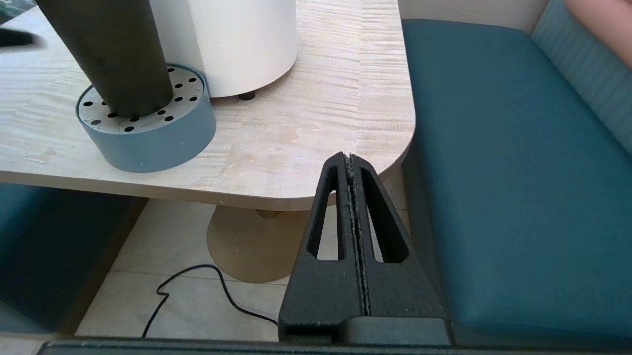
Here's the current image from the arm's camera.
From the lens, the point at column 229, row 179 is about 29.4 centimeters away.
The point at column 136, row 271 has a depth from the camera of 98.4 centimeters.
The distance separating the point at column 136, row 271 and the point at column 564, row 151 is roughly 119.8 centimeters.
